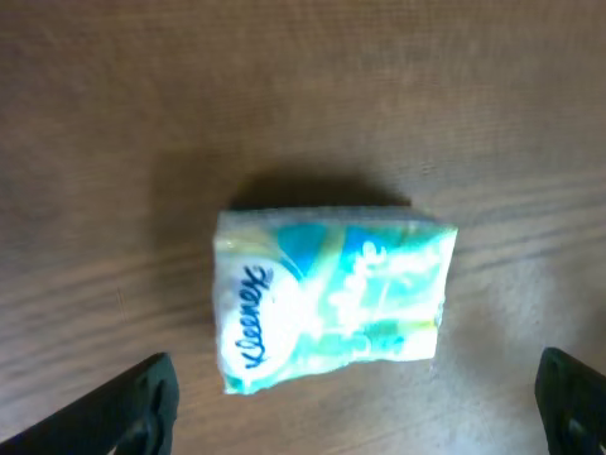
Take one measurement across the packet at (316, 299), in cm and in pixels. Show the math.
True size: about 7.5 cm
Opposite edges: (215, 302), (443, 297)
Size in the image = sqrt((443 - 215)^2 + (302 - 297)^2) = 228 px
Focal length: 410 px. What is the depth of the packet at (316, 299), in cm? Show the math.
Distance = focal length * true size / size in the image = 410 * 7.5 / 228 = 13.5 cm
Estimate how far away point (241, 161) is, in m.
0.138
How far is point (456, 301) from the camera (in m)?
0.180
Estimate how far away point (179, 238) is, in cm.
13.8
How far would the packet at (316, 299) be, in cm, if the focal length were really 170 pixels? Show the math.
Distance = focal length * true size / size in the image = 170 * 7.5 / 228 = 5.6 cm
